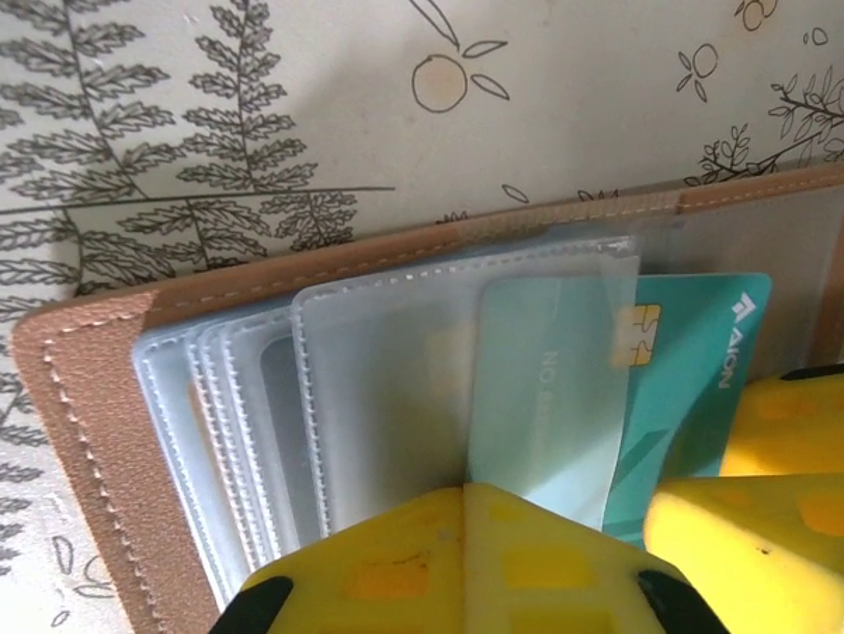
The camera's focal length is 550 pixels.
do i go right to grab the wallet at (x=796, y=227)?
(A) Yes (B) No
A
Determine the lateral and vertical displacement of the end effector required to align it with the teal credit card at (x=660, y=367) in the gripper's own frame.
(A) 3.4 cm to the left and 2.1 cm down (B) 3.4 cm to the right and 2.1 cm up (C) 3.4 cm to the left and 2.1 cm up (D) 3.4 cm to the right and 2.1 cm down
B
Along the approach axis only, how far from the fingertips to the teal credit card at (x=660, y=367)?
1.3 cm
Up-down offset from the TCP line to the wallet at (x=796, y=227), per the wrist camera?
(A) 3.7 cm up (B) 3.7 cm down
A
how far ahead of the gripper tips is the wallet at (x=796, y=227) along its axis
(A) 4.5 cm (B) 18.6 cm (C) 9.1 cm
A
